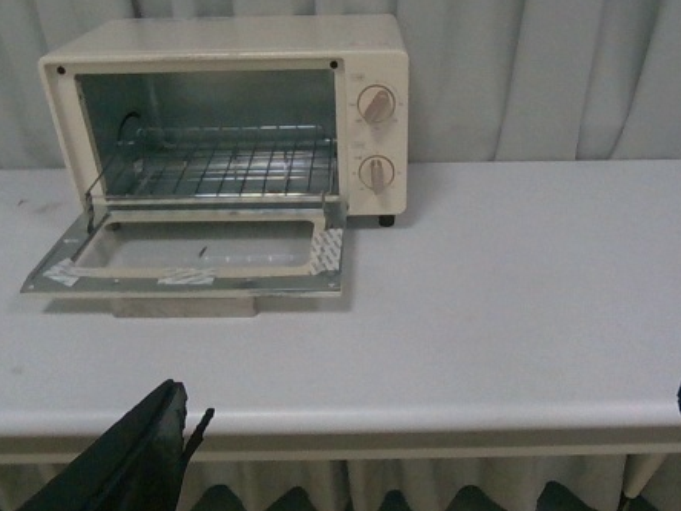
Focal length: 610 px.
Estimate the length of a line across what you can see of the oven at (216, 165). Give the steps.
Real span ≈ 35.5 cm
Opposite edges: (68, 165), (405, 165)
Span in the image = 405 - 68 = 337 px
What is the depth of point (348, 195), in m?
0.651
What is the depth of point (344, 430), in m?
0.444
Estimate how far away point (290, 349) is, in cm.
50.8
